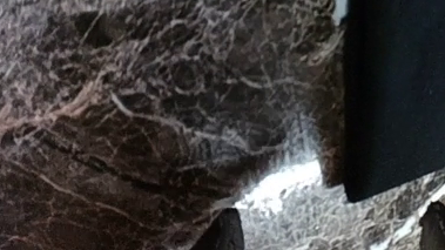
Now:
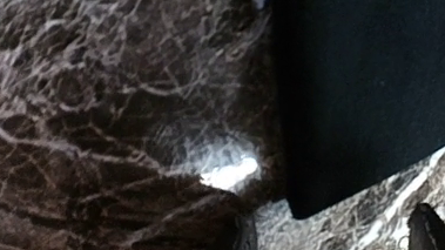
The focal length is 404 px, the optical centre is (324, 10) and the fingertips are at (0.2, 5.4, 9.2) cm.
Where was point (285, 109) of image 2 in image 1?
[350, 108]
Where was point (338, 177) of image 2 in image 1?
[387, 168]
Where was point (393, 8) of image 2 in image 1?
[442, 33]
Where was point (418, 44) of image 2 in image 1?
out of view
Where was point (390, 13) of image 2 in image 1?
[439, 36]
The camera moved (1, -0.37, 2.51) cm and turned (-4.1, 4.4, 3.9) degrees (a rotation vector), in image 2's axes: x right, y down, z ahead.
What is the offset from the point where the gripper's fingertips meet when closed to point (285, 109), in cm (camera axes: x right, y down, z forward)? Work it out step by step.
In image 1: (350, 108)
Lens distortion: small
With the camera's turn undone = (350, 108) rotated by (4.1, -4.4, -3.9) degrees = (324, 77)
Disparity in x = 324 - 285 = 39 px
Pixels from centre = 324 - 324 = 0 px
Depth = (focal length · move right - pixels from centre · move ahead) / disparity = (404 · 1 - 0 · 2.51) / 39 = (404 - 0) / 39 = 404 / 39 = 10.4 cm
Right of the camera = (x - centre x) · depth / focal length = (285 - 324) · 10.4 / 404 = -1.0 cm
Down from the camera = (y - centre y) · depth / focal length = (109 - 10) · 10.4 / 404 = 2.5 cm
From the fingertips = (right, down, depth) - fingertips = (-1.0, 2.5, 10.4) - (0.2, 5.4, 9.2) = (-1.2, -2.9, 1.2) cm
If I closed now, would that point be between the fingertips? no
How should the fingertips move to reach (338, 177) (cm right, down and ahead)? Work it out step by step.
In image 1: (387, 168)
Lens distortion: large, but it has little effect on this depth
With the camera's turn undone = (387, 168) rotated by (4.1, -4.4, -3.9) degrees = (364, 131)
Disparity in y = 131 - 177 = -46 px
Pixels from centre = 131 - 10 = 121 px
Depth = (focal length · move down - pixels from centre · move ahead) / disparity = (404 · (-0.37) - 121 · 2.51) / (-46) = (-149.48 - 303.71) / (-46) = -453.19 / (-46) = 9.9 cm
Right of the camera ≈ 0.4 cm
Down from the camera ≈ 4.3 cm
From the fingertips = (right, down, depth) - fingertips = (0.4, 4.3, 9.9) - (0.2, 5.4, 9.2) = (0.2, -1.1, 0.7) cm
If I closed now, would that point be between the fingertips? maybe
